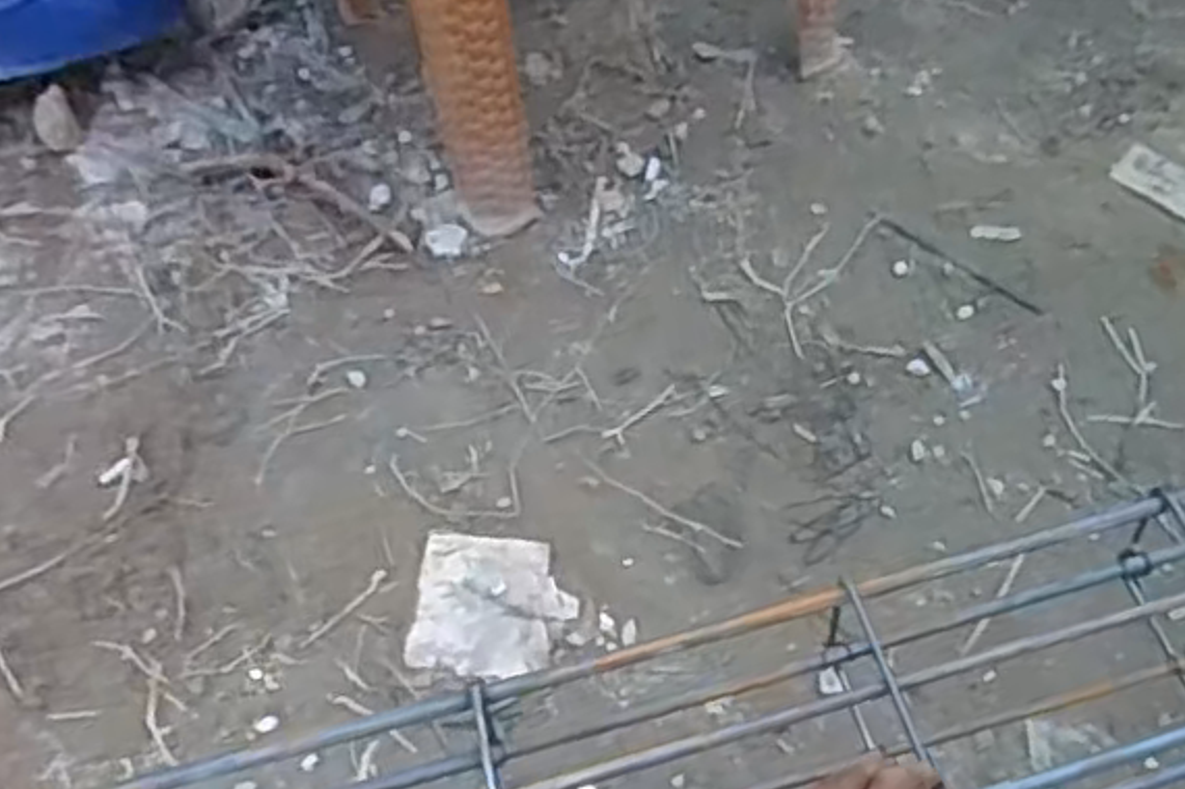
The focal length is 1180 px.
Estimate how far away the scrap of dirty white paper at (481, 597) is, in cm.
91.7
